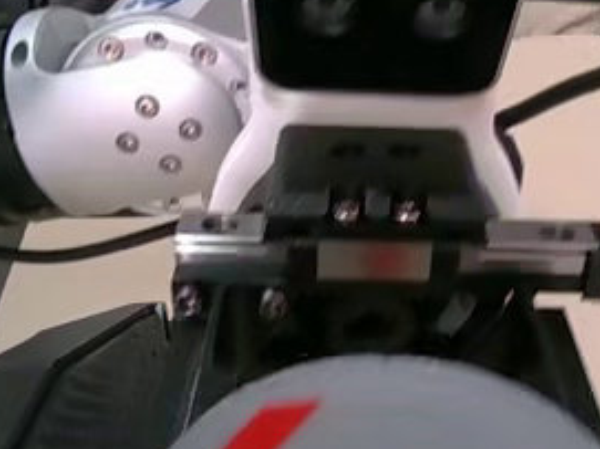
(1) Check which of the point at 322,419 and the point at 266,228 is farther from the camera.
[A] the point at 322,419
[B] the point at 266,228
Solution: [B]
(2) Estimate the camera's range to the point at 306,153.
[A] 328 mm
[B] 153 mm
Solution: [B]
(3) Now find how far the point at 306,153 is from the point at 322,419.
[A] 129 mm
[B] 78 mm
[C] 212 mm
Solution: [B]
(4) Where along the depth axis is the point at 328,248, counting from the camera?
[A] 138 mm
[B] 24 mm
[C] 43 mm
[D] 77 mm
Solution: [A]
(5) which is deeper the point at 264,385 or the point at 235,235
[A] the point at 264,385
[B] the point at 235,235
Solution: [B]
(6) How far back from the lens is the point at 490,14?
[A] 246 mm
[B] 445 mm
[C] 136 mm
Solution: [C]
